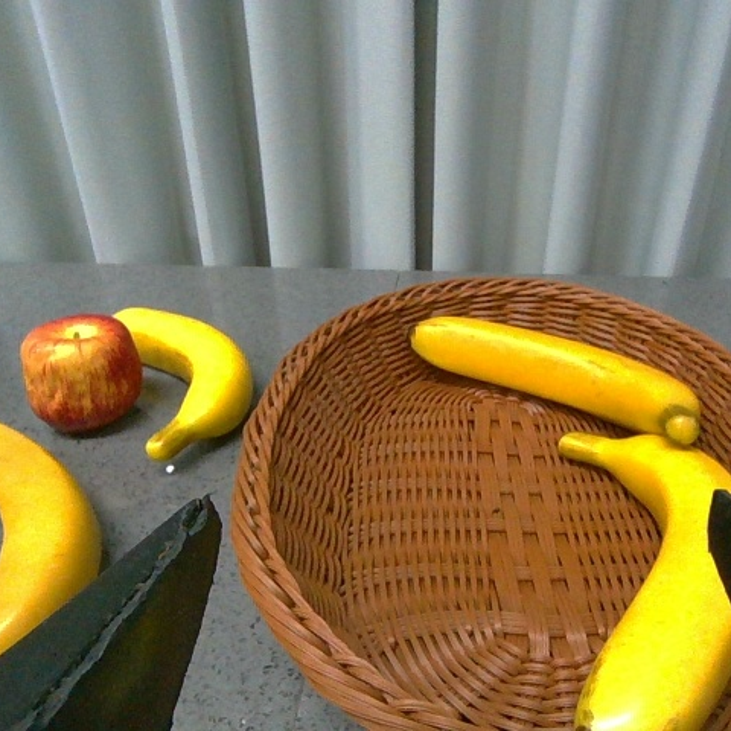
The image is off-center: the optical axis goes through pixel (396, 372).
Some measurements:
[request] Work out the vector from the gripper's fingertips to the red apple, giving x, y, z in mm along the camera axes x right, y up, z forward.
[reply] (-195, 31, 256)
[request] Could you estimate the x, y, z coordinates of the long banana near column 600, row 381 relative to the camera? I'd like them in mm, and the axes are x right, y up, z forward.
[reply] (116, -5, 343)
